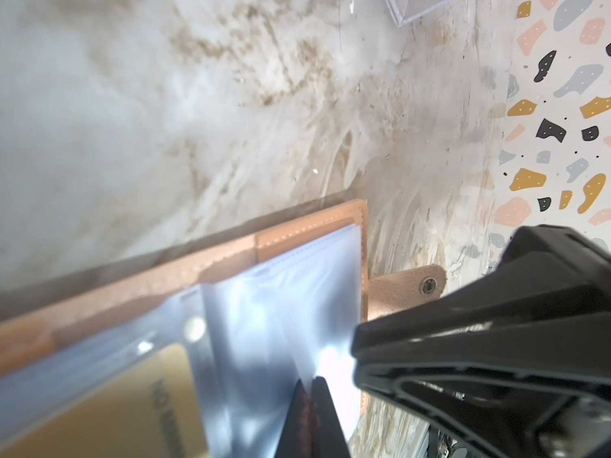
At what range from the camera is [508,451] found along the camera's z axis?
0.303ft

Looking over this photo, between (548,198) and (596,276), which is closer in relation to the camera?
(596,276)

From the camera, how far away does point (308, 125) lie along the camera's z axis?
0.090 m

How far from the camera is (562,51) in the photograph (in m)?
0.451

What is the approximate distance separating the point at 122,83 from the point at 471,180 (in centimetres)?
34.6

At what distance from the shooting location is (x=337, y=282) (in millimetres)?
108

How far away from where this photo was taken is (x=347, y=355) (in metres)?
0.118

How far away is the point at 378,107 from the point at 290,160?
0.062 m

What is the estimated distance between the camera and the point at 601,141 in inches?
17.72

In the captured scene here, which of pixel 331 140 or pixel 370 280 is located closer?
pixel 331 140

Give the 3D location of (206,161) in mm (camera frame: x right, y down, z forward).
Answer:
(-23, -15, 65)

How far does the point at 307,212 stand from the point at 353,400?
0.089 m

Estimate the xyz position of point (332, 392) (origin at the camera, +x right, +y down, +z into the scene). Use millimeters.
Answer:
(11, 63, 110)

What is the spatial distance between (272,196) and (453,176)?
0.717 feet

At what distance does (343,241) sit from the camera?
108mm

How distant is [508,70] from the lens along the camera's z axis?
0.413 meters

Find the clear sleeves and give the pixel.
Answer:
(306,287)

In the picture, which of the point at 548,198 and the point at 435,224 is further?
the point at 548,198
